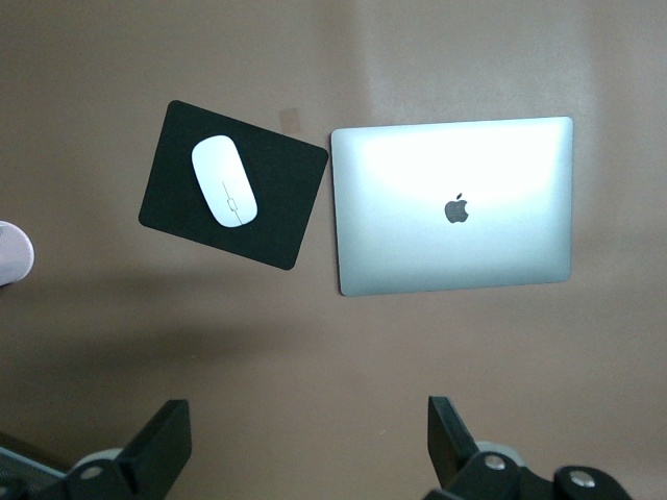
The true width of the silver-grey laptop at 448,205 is 0.210 meters.
